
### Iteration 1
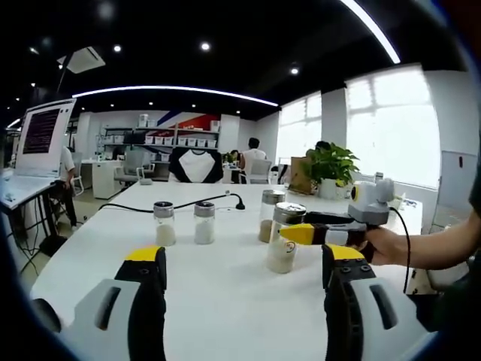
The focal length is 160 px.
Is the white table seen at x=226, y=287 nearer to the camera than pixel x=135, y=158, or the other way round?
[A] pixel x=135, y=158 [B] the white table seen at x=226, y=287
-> [B] the white table seen at x=226, y=287
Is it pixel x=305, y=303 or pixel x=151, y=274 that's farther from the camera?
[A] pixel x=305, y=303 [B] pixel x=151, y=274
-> [A] pixel x=305, y=303

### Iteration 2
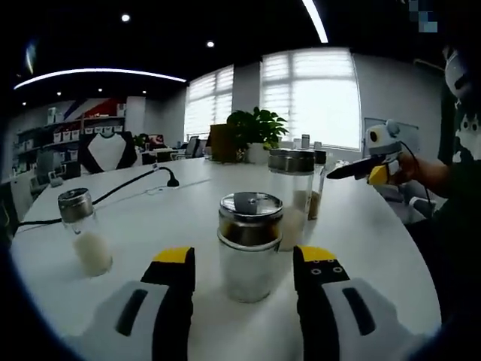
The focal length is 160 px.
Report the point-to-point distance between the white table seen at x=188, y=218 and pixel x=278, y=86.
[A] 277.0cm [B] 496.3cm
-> [A] 277.0cm

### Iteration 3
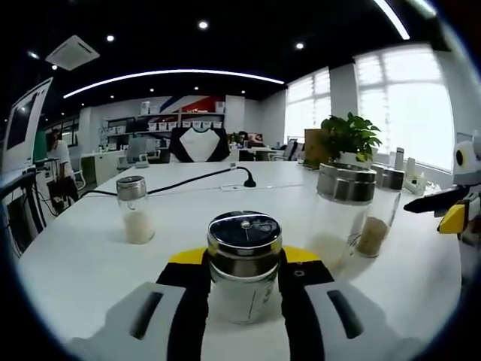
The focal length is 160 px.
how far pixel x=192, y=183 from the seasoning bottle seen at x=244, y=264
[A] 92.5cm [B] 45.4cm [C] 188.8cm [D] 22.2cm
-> [B] 45.4cm
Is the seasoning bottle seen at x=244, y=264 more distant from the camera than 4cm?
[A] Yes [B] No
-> [A] Yes
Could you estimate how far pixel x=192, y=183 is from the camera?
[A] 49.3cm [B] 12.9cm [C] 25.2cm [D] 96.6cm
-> [A] 49.3cm
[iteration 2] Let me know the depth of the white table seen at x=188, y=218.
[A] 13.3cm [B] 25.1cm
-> [B] 25.1cm
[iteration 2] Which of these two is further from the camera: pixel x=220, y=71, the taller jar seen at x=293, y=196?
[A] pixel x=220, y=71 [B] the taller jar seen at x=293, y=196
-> [A] pixel x=220, y=71
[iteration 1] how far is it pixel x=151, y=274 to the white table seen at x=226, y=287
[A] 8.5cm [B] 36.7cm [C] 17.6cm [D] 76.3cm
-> [C] 17.6cm
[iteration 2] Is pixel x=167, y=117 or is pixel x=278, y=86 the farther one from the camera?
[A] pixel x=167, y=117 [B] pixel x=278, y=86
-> [A] pixel x=167, y=117
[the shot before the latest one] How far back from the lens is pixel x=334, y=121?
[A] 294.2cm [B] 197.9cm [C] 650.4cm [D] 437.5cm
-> [B] 197.9cm
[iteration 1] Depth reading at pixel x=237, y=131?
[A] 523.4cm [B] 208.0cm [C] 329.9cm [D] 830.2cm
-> [A] 523.4cm
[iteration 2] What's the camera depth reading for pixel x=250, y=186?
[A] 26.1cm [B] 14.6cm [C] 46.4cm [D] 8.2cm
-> [C] 46.4cm
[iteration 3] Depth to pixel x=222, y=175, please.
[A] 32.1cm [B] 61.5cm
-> [B] 61.5cm
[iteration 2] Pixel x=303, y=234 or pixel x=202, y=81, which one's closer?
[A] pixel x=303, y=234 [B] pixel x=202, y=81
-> [A] pixel x=303, y=234
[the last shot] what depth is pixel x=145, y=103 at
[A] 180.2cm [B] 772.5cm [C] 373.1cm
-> [C] 373.1cm
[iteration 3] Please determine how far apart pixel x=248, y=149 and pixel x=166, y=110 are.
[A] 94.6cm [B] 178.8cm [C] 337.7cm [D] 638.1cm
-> [C] 337.7cm
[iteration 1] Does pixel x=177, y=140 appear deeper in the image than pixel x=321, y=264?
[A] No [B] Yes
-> [B] Yes
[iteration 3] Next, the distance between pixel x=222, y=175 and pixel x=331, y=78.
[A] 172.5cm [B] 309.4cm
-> [B] 309.4cm
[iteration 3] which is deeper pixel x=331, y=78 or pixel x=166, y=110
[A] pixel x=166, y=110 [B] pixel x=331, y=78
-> [A] pixel x=166, y=110
